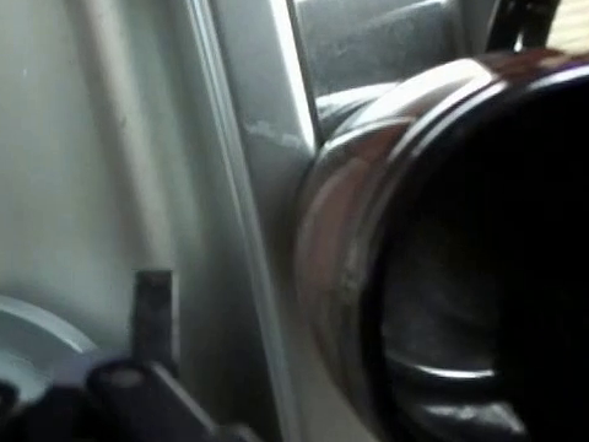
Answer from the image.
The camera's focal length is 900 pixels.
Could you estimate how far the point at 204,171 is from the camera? ~0.392 m
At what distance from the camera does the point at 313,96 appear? ~0.264 m
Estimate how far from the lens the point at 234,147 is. ~0.264 m
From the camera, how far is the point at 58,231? ~0.393 m
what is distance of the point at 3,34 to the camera ~0.382 m
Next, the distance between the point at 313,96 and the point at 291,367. ~0.081 m
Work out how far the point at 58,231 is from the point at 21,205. ~0.020 m
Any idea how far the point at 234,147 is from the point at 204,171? ~0.130 m
